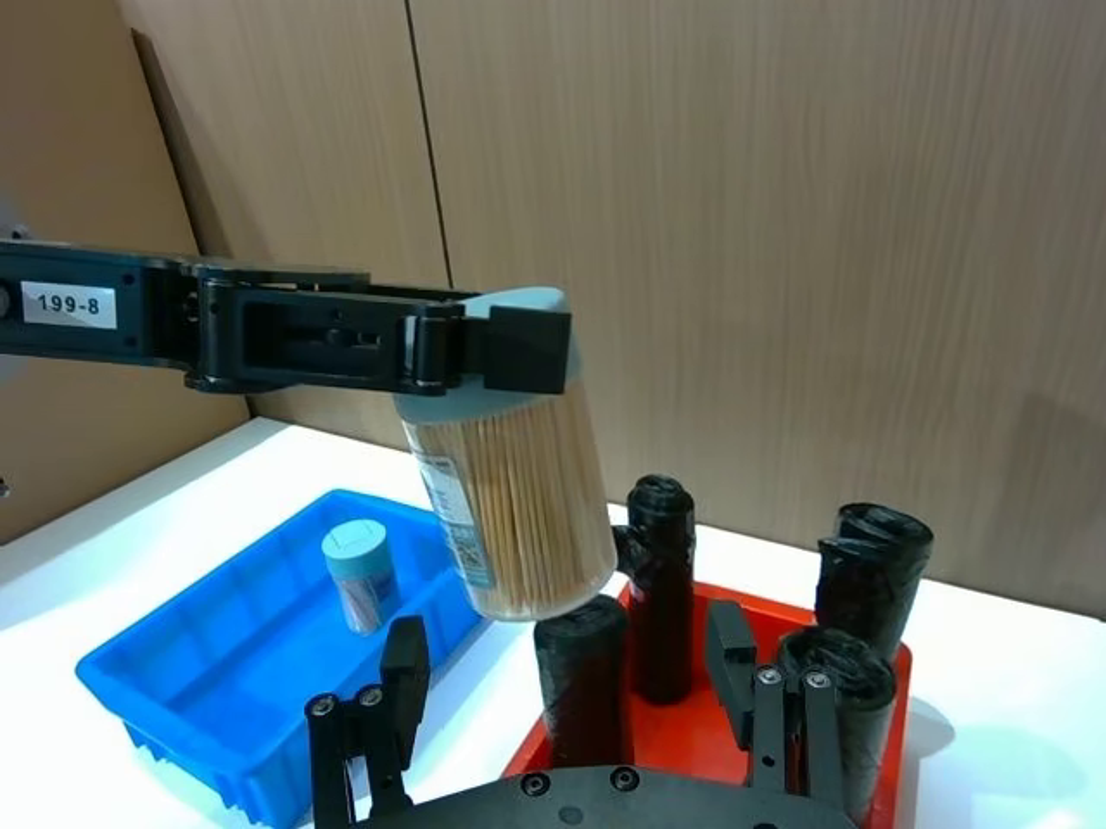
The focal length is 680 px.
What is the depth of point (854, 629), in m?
0.362
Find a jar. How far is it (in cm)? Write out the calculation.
Position in the image: (514, 501)
Endpoints: (440, 516), (599, 471)
Size in pixels = √((599 − 440)² + (516 − 471)²) = 165 px
Real size ≈ 4.4 cm
Depth = focal length × real size / size in pixels = 680 × 4.4 / 165 = 18.1 cm
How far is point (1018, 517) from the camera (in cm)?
49.9
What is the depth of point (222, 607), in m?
0.526
